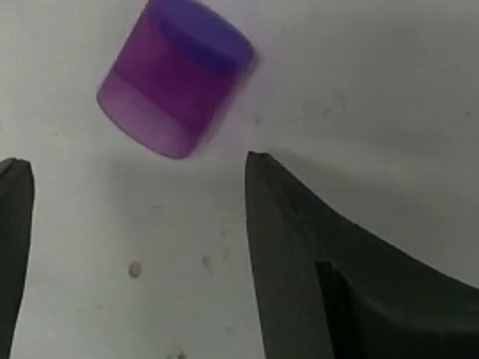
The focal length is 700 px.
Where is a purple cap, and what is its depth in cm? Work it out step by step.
Position in the image: (178, 73)
Opposite edges: (126, 43), (223, 108)
Span in pixels = √((223 − 126)² + (108 − 43)²) = 117 px
True span ≈ 2.8 cm
Depth = focal length × true span / span in pixels = 700 × 2.8 / 117 = 16.8 cm
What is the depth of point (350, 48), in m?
0.142
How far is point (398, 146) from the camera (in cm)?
14.1
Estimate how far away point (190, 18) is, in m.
0.159
